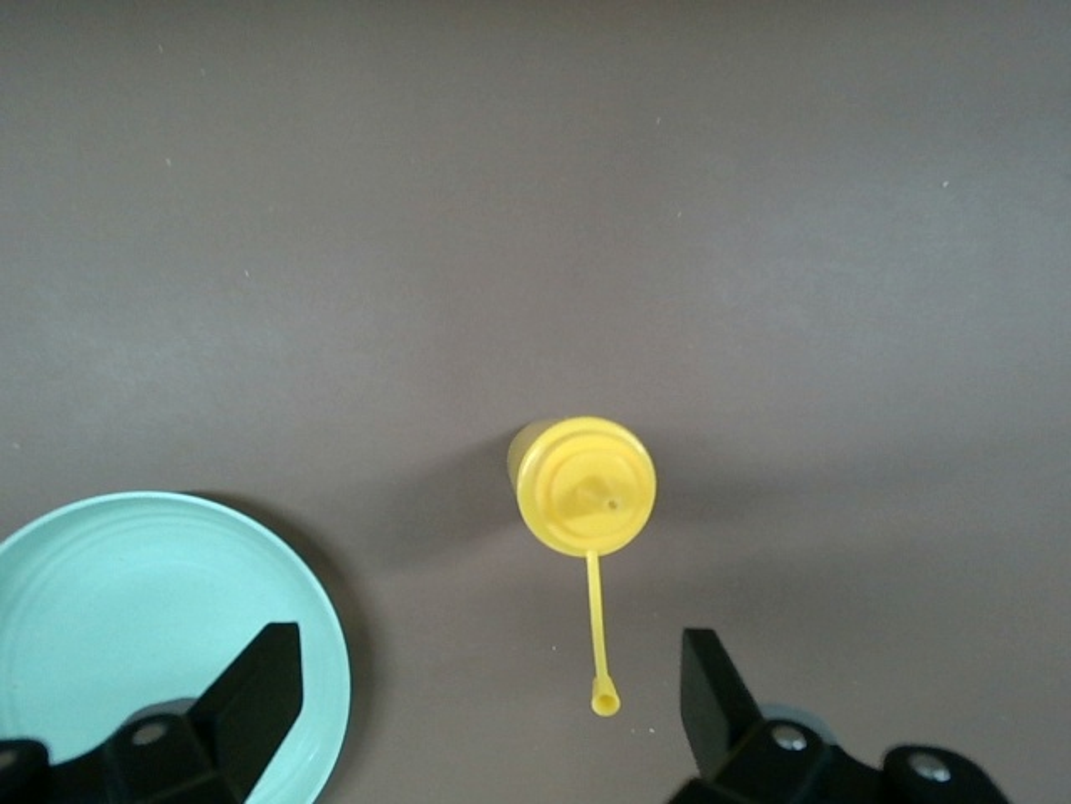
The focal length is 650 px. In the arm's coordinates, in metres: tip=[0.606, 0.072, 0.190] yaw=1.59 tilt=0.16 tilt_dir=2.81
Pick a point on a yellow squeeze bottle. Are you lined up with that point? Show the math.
Yellow squeeze bottle: pixel (581, 473)
Spot straight below the gripper: (498, 526)
Gap right in the picture ≈ 0.029 m
Gap up in the picture ≈ 0.038 m
Picture right, in the arm's axes = (cos(yaw), sin(yaw)) = (cos(1.59), sin(1.59)) = (-0.019, 1.000)
Picture up, in the arm's axes = (-sin(yaw), cos(yaw)) = (-1.000, -0.019)
Move = gap right × picture right + gap up × picture up = 0.029 × (-0.019, 1.000) + 0.038 × (-1.000, -0.019) = (-0.039, 0.028) m
New position = tip + move = (0.606, 0.072) + (-0.039, 0.028) = (0.567, 0.100) m
Distance to move = √((-0.039)² + 0.028²) = 0.048 m
Lined up (within 0.02 m)? 0.048 ≥ 0.02, so no
